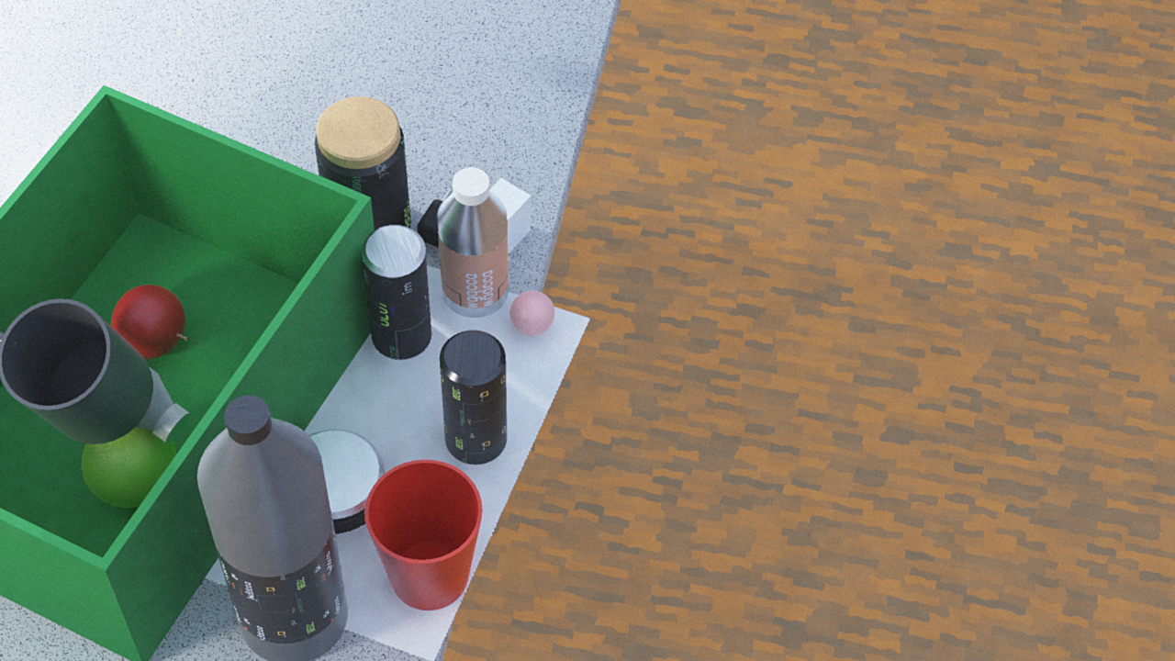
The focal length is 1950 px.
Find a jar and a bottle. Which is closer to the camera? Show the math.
Jar: pixel (366, 155), depth ~ 165.1 cm
Bottle: pixel (274, 533), depth ~ 136.3 cm
Comparison: 136.3 < 165.1
Closer to the camera: bottle
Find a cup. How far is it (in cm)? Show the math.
Position in the image: (425, 529)
Endpoints: (403, 601), (434, 460)
Size in pixels = sqrt((434 - 403)**2 + (601 - 460)**2) = 144 px
Physical size ~ 11.9 cm
Depth = focal length * physical size / size in pixels = 1950 * 11.9 / 144 = 161.1 cm
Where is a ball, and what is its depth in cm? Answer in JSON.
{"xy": [531, 313], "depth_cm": 169.3}
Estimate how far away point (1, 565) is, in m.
1.508
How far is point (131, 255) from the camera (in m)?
1.757
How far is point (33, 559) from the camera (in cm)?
145.7
